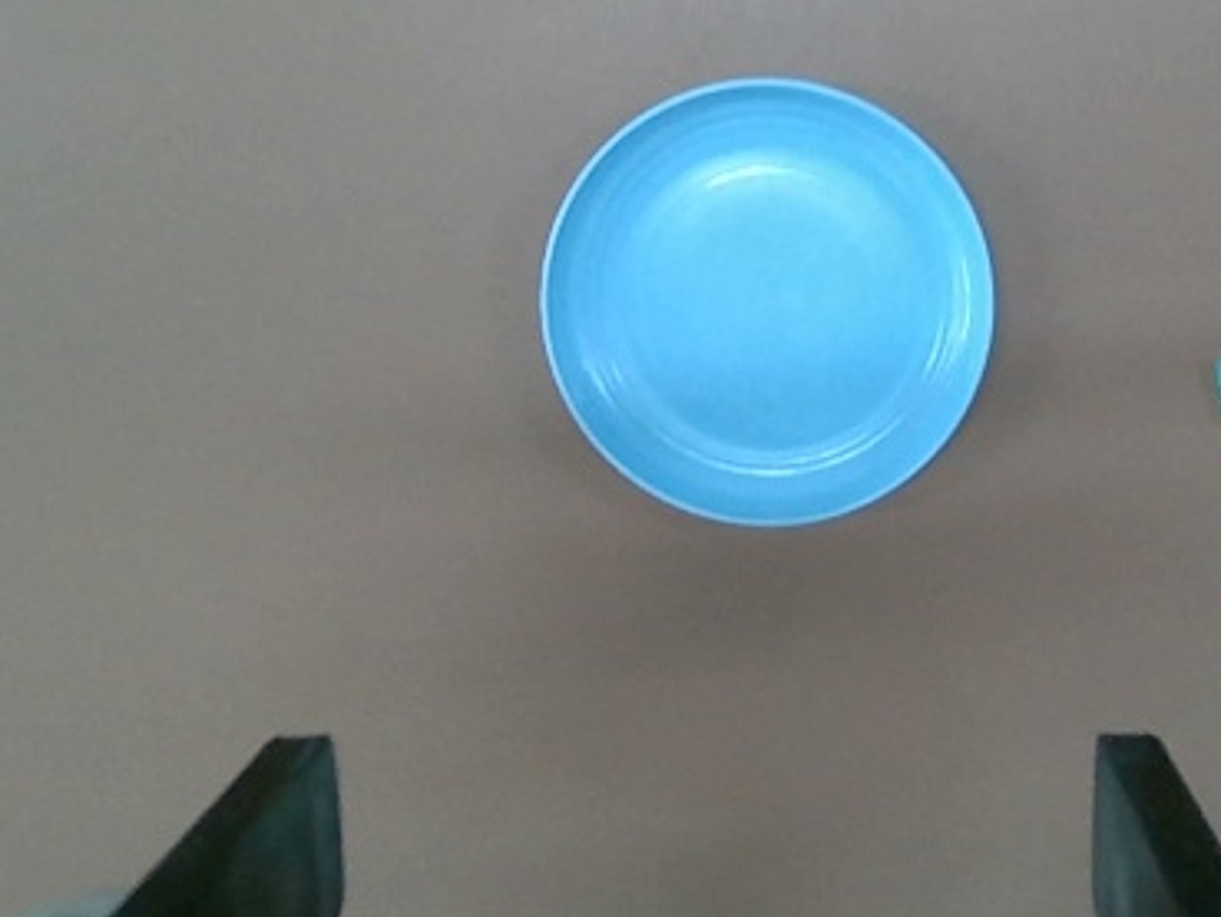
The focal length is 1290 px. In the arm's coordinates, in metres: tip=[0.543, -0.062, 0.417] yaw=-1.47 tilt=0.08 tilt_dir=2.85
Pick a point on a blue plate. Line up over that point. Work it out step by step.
Blue plate: pixel (766, 279)
Going straight down, the gripper lands at: (807, 267)
Offset right in the image ≈ -0.019 m
Offset up in the image ≈ -0.005 m
Image right, in the arm's axes = (cos(yaw), sin(yaw)) = (cos(-1.47), sin(-1.47)) = (0.101, -0.995)
Image up, in the arm's axes = (-sin(yaw), cos(yaw)) = (0.995, 0.101)
Move = offset right × image right + offset up × image up = -0.019 × (0.101, -0.995) + (-0.005) × (0.995, 0.101) = (-0.007, 0.018) m
New position = tip + move = (0.543, -0.062) + (-0.007, 0.018) = (0.536, -0.044) m
Distance to move = √((-0.007)² + 0.018²) = 0.019 m
Lined up before the move (within 0.02 m)? 0.019 < 0.02, so yes
